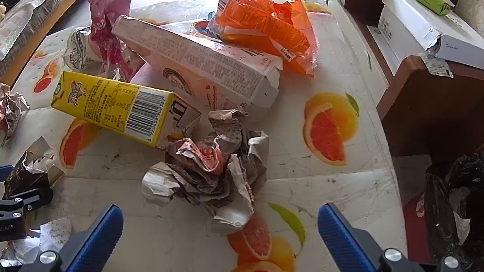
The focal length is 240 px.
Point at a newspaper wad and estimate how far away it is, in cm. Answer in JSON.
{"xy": [218, 171], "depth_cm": 13.1}
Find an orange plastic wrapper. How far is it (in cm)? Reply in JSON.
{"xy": [260, 24], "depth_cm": 19.5}
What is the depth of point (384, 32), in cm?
47.9
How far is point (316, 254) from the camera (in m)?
0.14
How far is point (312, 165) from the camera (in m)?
0.17
